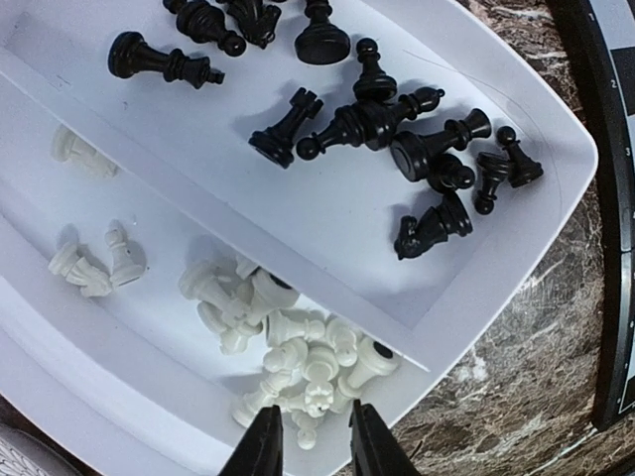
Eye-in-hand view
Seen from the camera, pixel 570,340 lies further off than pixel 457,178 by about 39 mm.
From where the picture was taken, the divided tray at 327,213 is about 131 mm away.
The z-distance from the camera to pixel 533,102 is 93 mm.
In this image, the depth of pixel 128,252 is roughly 137 mm.
